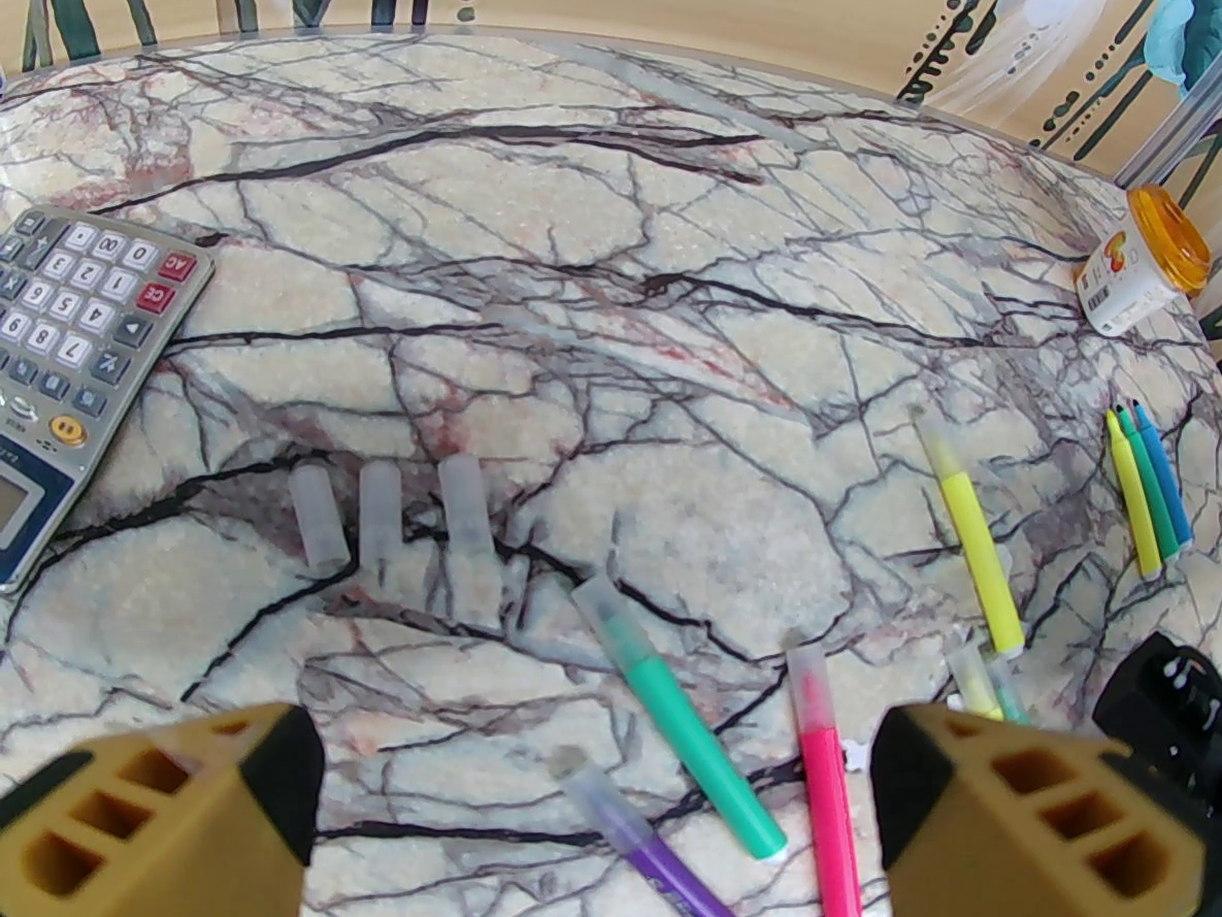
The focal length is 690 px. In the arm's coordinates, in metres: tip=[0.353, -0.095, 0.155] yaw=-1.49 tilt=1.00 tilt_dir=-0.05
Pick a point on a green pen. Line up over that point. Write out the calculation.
Green pen: at (602, 604)
Going straight down, the gripper lands at: (485, 746)
Error right in the image ≈ 0.039 m
Error up in the image ≈ 0.051 m
Image right, in the arm's axes = (cos(yaw), sin(yaw)) = (cos(-1.49), sin(-1.49)) = (0.081, -0.997)
Image up, in the arm's axes = (-sin(yaw), cos(yaw)) = (0.997, 0.081)
Move = error right * image right + error up * image up = 0.039 * (0.081, -0.997) + 0.051 * (0.997, 0.081) = (0.054, -0.035) m
Target = tip + move = (0.353, -0.095) + (0.054, -0.035) = (0.407, -0.130) m
Distance to move = sqrt(0.054^2 + (-0.035)^2) = 0.064 m
Lined up before moving (within 0.02 m)? 0.064 >= 0.02, so no
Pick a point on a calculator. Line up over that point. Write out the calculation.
Calculator: at (98, 293)
Going straight down, the gripper lands at: (485, 746)
Error right in the image ≈ -0.185 m
Error up in the image ≈ 0.158 m
Image right, in the arm's axes = (cos(yaw), sin(yaw)) = (cos(-1.49), sin(-1.49)) = (0.081, -0.997)
Image up, in the arm's axes = (-sin(yaw), cos(yaw)) = (0.997, 0.081)
Move = error right * image right + error up * image up = -0.185 * (0.081, -0.997) + 0.158 * (0.997, 0.081) = (0.143, 0.197) m
Target = tip + move = (0.353, -0.095) + (0.143, 0.197) = (0.496, 0.102) m
Distance to move = sqrt(0.143^2 + 0.197^2) = 0.243 m
Lined up before moving (within 0.02 m)? 0.243 >= 0.02, so no
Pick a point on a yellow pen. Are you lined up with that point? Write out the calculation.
Yellow pen: at (1138, 514)
Going straight down, the gripper lands at: (485, 746)
Error right in the image ≈ 0.405 m
Error up in the image ≈ 0.091 m
Image right, in the arm's axes = (cos(yaw), sin(yaw)) = (cos(-1.49), sin(-1.49)) = (0.081, -0.997)
Image up, in the arm's axes = (-sin(yaw), cos(yaw)) = (0.997, 0.081)
Move = error right * image right + error up * image up = 0.405 * (0.081, -0.997) + 0.091 * (0.997, 0.081) = (0.124, -0.396) m
Target = tip + move = (0.353, -0.095) + (0.124, -0.396) = (0.477, -0.491) m
Distance to move = sqrt(0.124^2 + (-0.396)^2) = 0.415 m
Lined up (within 0.02 m)? 0.415 >= 0.02, so no
